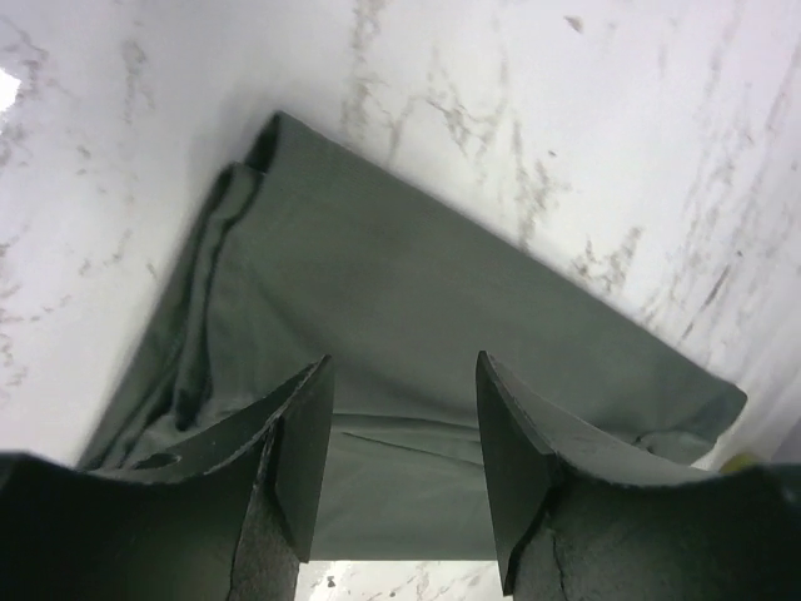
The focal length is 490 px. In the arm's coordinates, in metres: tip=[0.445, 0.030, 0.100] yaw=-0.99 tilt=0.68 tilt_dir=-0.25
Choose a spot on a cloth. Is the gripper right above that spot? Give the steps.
Cloth: at (316, 256)
Where the gripper would land: (303, 274)
Gap right in the image ≈ 0.007 m
Gap up in the image ≈ 0.007 m
Image right, in the arm's axes = (cos(yaw), sin(yaw)) = (cos(-0.99), sin(-0.99)) = (0.549, -0.836)
Image up, in the arm's axes = (-sin(yaw), cos(yaw)) = (0.836, 0.549)
Move = gap right * image right + gap up * image up = 0.007 * (0.549, -0.836) + 0.007 * (0.836, 0.549) = (0.010, -0.002) m
New position = tip + move = (0.445, 0.030) + (0.010, -0.002) = (0.455, 0.028) m
Length of the move = sqrt(0.010^2 + (-0.002)^2) = 0.010 m
Lined up (within 0.02 m)? 0.010 < 0.02, so yes
